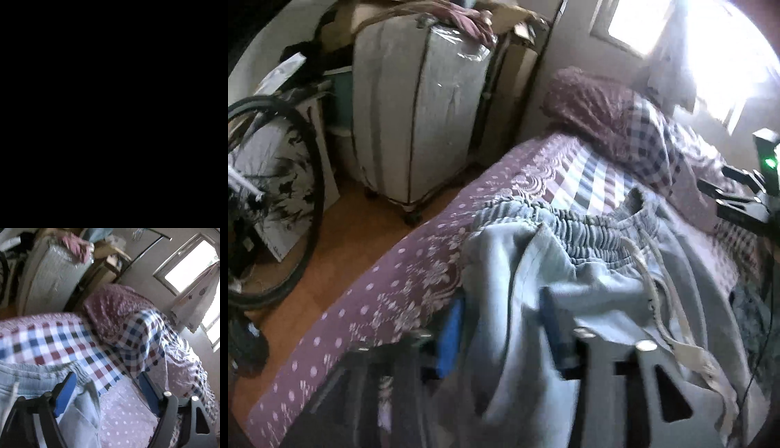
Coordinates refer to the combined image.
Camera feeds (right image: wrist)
For my depth test, please say which of point x=566, y=173 and the ribbed elastic waistband near x=587, y=228 is the farther object. Point x=566, y=173.
Taking point x=492, y=262 as the closer one, how much farther is the plastic-wrapped wardrobe near x=420, y=121? 0.400 m.
depth from camera for the wooden floor near x=339, y=247 0.647 m.
Which sits in front relative to the camera, point x=529, y=285 or the mauve dotted cover near x=384, y=293? Point x=529, y=285.
Based on this photo, what's the distance between the ribbed elastic waistband near x=587, y=228 and point x=566, y=173? 0.158 m.
